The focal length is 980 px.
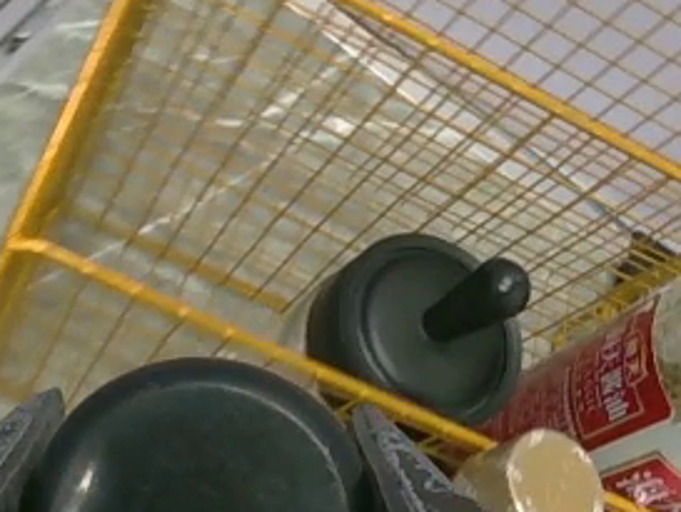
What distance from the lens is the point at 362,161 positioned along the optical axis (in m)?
0.49

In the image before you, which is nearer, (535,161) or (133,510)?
(133,510)

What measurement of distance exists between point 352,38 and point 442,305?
0.902ft

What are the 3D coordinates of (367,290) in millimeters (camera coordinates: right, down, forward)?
(7, 10, 284)

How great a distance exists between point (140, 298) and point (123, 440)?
0.447ft

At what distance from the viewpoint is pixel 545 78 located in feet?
1.68

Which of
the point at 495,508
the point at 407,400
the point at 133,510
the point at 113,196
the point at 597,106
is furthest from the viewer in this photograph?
the point at 597,106

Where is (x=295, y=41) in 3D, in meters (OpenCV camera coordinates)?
(-0.024, -0.108, 0.501)

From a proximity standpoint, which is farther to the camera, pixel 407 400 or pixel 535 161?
pixel 535 161

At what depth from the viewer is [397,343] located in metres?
0.28

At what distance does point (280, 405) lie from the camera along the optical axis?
11.3 centimetres

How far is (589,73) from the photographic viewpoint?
1.654 feet

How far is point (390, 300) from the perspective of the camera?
0.933ft

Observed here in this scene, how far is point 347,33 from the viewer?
0.52 metres

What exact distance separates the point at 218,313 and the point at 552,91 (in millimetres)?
220

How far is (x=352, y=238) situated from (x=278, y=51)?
10.5 centimetres

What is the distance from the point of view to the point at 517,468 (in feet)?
0.76

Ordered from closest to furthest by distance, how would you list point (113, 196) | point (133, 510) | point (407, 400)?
point (133, 510)
point (407, 400)
point (113, 196)

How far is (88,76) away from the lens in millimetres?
234

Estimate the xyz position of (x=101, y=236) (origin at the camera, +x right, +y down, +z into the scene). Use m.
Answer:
(-0.103, -0.008, 0.413)

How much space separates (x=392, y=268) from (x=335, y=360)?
0.108ft

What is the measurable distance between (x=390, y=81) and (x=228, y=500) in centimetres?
42.9
